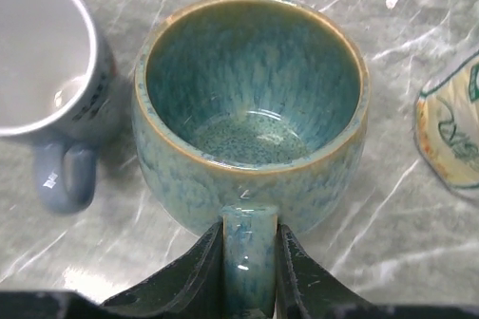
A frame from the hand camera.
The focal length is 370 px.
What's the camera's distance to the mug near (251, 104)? It's roughly 20.3 cm from the lens.
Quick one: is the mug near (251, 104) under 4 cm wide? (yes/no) No.
